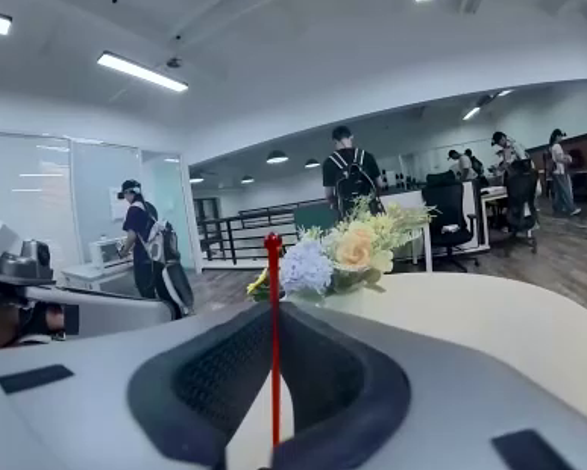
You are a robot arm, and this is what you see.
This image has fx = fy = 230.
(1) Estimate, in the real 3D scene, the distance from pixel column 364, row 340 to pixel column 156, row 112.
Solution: Straight line: 4.42 m.
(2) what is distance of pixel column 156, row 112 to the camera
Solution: It's 3.17 m away.
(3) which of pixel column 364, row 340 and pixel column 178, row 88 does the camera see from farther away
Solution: Pixel column 178, row 88, by depth.
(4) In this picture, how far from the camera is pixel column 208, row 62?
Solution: Estimated at 2.76 m.
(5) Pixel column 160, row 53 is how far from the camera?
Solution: That's 2.24 m.
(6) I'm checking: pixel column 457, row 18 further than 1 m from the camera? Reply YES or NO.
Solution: YES
